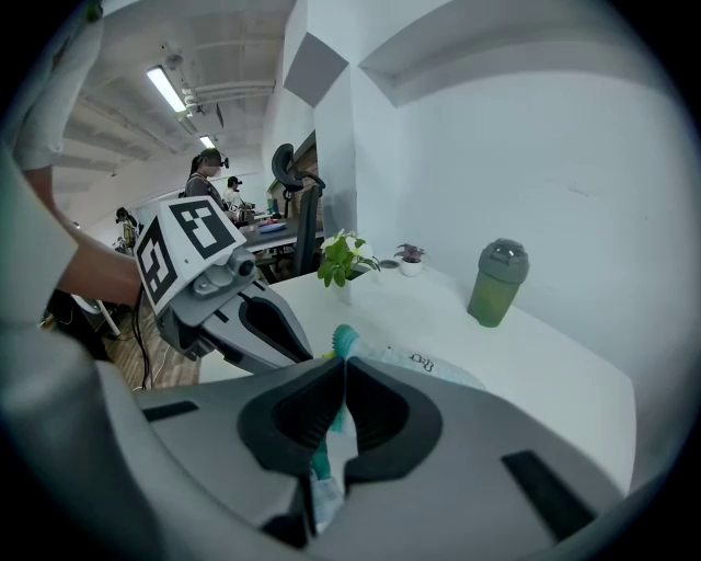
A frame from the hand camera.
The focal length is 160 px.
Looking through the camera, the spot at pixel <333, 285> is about 12.7 inches away.
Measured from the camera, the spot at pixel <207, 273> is 4.4 inches away.
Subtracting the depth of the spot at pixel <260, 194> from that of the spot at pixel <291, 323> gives -162.1 inches.
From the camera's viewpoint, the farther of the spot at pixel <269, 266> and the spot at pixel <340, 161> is the spot at pixel <269, 266>.
